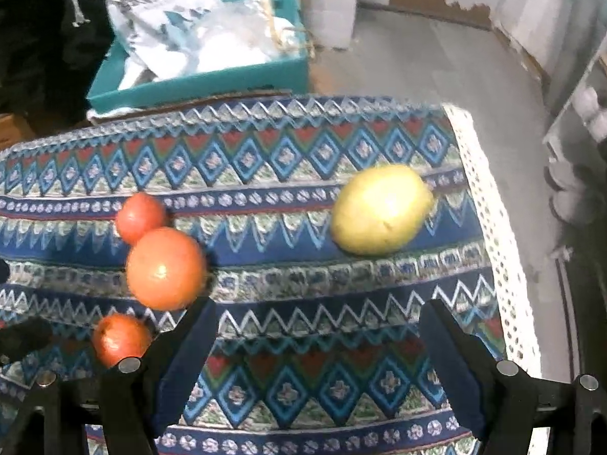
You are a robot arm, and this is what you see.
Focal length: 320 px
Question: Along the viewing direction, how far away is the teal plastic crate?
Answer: Estimated at 15.5 inches.

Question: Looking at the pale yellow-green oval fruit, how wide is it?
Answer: Around 3.1 inches, I'd say.

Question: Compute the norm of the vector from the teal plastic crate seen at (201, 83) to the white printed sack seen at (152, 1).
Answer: Estimated: 8.0 inches.

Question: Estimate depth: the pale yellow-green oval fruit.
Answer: Roughly 8.2 inches.

